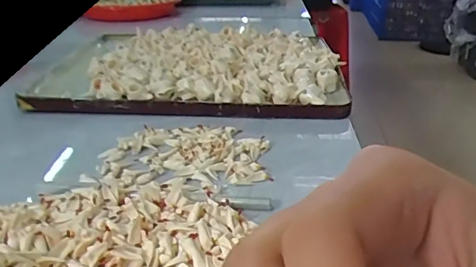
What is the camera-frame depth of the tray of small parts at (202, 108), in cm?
48.7
